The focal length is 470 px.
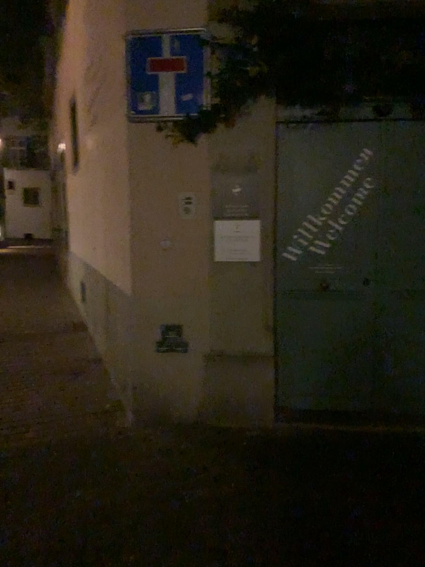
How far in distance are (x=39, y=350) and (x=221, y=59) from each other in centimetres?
350

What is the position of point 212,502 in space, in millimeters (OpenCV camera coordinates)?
(5, 1137, 2369)

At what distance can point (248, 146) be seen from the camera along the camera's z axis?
3.05m

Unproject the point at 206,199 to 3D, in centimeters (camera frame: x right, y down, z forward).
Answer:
(-4, -52, 312)

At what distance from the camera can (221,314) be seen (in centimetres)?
324

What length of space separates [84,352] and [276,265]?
264 centimetres

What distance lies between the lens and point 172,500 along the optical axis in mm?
2396

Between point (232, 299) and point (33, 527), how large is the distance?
1.72 meters

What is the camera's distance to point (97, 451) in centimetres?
295

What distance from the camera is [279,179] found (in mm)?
3053

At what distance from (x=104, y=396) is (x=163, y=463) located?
1218 millimetres

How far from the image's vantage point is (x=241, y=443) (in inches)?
116

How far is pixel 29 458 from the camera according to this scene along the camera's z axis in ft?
9.57

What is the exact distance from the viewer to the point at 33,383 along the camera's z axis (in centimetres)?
415

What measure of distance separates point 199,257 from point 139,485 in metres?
1.46

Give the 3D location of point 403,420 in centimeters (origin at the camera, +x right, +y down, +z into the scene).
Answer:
(131, 98, 321)

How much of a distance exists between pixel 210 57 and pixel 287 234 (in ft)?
4.02

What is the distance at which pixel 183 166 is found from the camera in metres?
3.18
